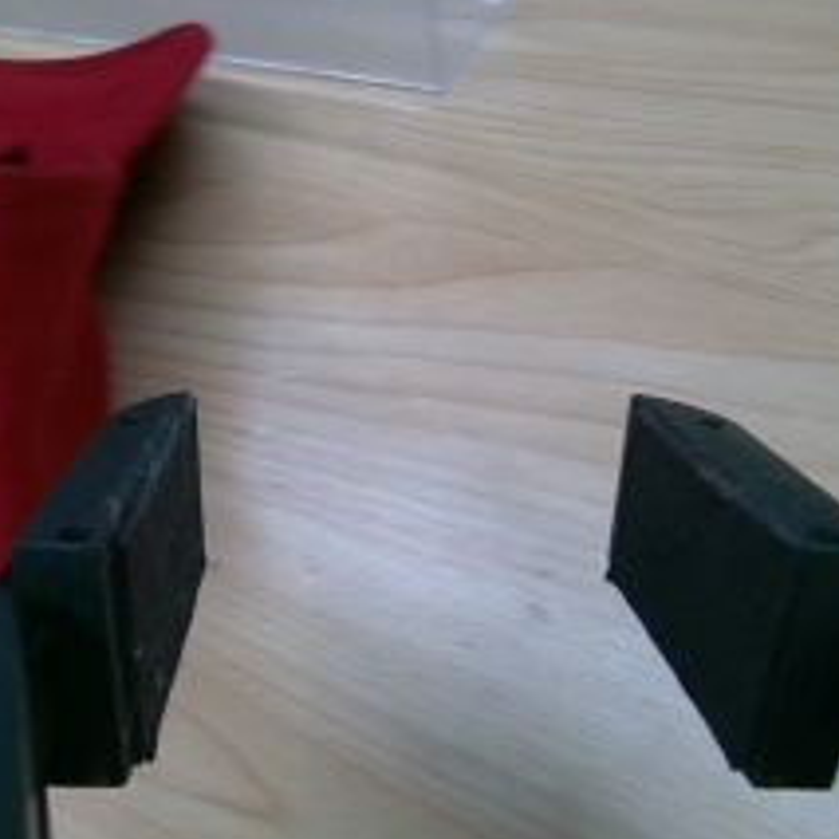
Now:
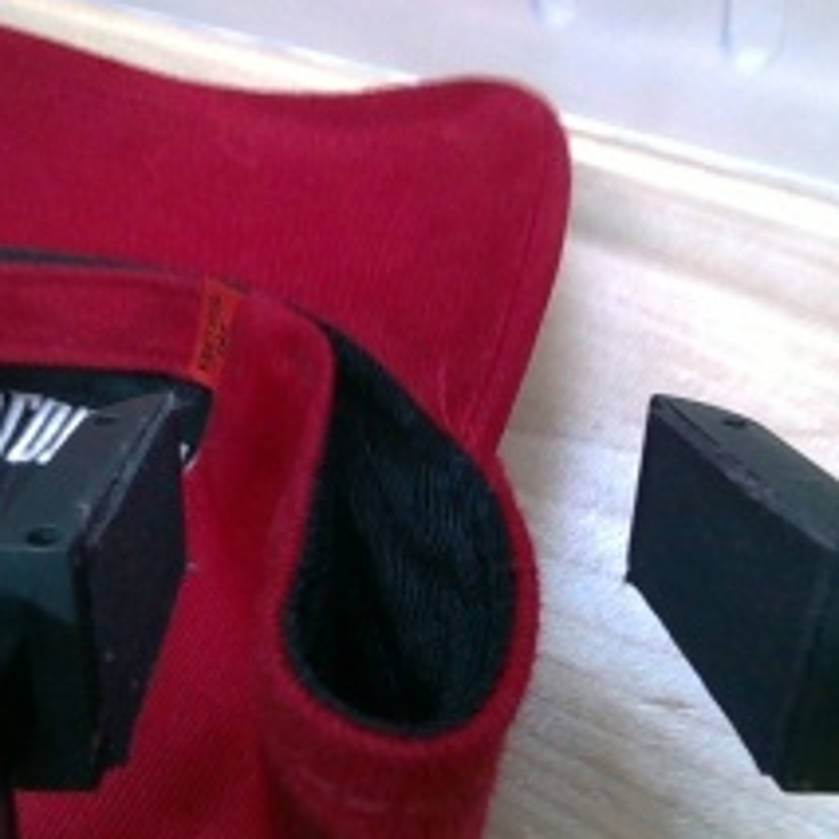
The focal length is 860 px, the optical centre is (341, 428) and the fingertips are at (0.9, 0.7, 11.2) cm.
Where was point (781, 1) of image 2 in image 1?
out of view
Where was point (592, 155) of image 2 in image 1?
[251, 77]
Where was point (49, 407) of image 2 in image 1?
out of view
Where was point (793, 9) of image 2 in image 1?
out of view
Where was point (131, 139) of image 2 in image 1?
out of view
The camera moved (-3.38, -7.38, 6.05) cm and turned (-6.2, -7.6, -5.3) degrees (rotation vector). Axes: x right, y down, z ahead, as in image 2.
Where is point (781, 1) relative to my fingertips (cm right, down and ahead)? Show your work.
Match in image 1: out of view, so can't triangulate
Estimated depth ≈ 14.4 cm
Right of the camera = (x − centre x) × depth ÷ focal length = (781 − 341) × 14.4 ÷ 860 = 7.4 cm
Down from the camera = (y − centre y) × depth ÷ focal length = (1 − 428) × 14.4 ÷ 860 = -7.1 cm
Offset = (right, down, depth) − fingertips = (7.4, -7.1, 14.4) − (0.9, 0.7, 11.2) = (6.5, -7.8, 3.2) cm
Would the fingertips close on that exact spot? no
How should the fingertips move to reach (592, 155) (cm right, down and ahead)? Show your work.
Match in image 1: (251, 77)
Lens distortion: small
Without the rotation = (251, 77) rotated by (6.2, 7.6, 5.3) degrees = (403, -38)
Shift in y = -38 − 155 = -193 px
Pixels from centre = -38 − 428 = -466 px
Depth = (focal length × move down − pixels from centre × move ahead) ÷ shift = (860 × (-7.38) − (-466) × 6.05) ÷ (-193) = (-6346.8 − (-2819.3)) ÷ (-193) = -3527.5 ÷ (-193) = 18.3 cm
Right of the camera = (x − centre x) × depth ÷ focal length = (592 − 341) × 18.3 ÷ 860 = 5.3 cm
Down from the camera = (y − centre y) × depth ÷ focal length = (155 − 428) × 18.3 ÷ 860 = -5.8 cm
Offset = (right, down, depth) − fingertips = (5.3, -5.8, 18.3) − (0.9, 0.7, 11.2) = (4.4, -6.5, 7.1) cm
Would the fingertips close on that exact spot? no
